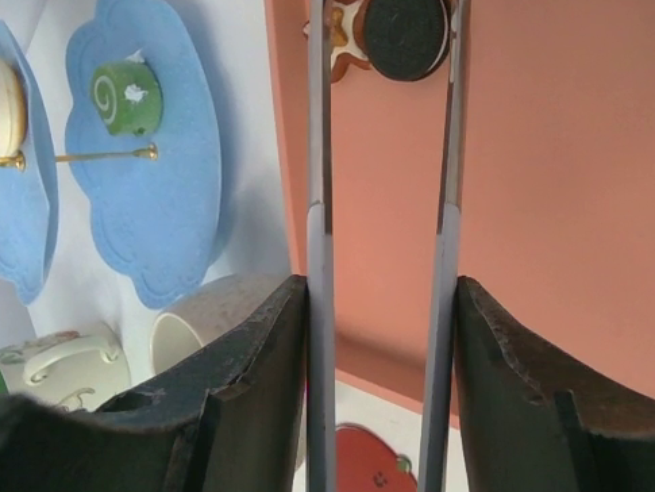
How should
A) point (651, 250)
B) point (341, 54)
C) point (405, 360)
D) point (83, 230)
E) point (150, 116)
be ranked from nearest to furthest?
point (651, 250), point (341, 54), point (405, 360), point (150, 116), point (83, 230)

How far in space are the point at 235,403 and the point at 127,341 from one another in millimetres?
598

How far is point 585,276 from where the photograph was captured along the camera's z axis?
23.1 cm

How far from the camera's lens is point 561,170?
229mm

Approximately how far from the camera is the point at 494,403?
8.9 cm

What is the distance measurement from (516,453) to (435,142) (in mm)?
215

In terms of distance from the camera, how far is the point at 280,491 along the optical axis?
0.100 meters

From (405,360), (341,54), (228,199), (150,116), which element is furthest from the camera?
(150,116)

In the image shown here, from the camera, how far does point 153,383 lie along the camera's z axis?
0.283 ft

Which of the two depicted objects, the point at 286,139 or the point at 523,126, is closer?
the point at 523,126

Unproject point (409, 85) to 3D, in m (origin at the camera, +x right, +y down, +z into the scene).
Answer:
(0.040, -0.078, 0.278)

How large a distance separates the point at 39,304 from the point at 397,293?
671 millimetres

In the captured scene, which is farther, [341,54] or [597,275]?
[341,54]

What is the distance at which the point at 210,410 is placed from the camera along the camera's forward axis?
70mm

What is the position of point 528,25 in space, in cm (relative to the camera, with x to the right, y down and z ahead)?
(8.2, -9.0, 22.7)

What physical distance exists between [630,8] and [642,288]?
105 mm

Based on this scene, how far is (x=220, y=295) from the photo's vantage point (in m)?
0.358

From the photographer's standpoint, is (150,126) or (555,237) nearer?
(555,237)

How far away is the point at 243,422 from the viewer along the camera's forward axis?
2.91 inches

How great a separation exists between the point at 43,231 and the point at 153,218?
0.340 feet

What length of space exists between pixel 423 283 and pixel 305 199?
84 millimetres

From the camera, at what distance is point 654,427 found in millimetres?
59

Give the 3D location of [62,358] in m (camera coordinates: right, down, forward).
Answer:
(-0.256, 0.109, 0.601)
